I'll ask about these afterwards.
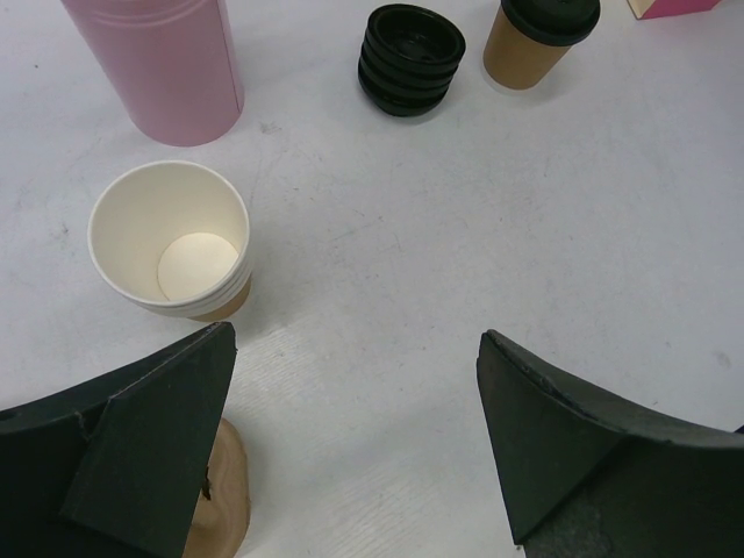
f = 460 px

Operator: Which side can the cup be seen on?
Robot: Left.
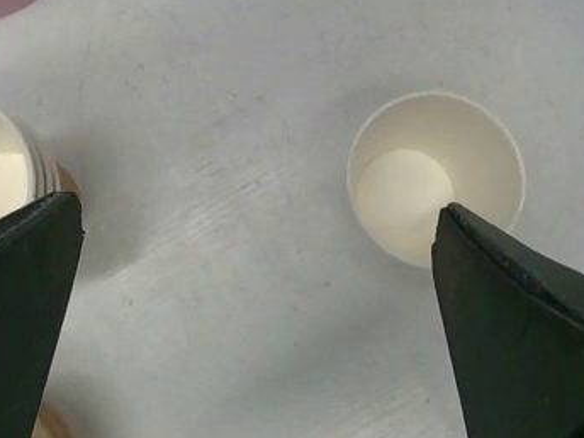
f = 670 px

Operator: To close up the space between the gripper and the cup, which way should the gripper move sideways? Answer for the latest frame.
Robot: Right.
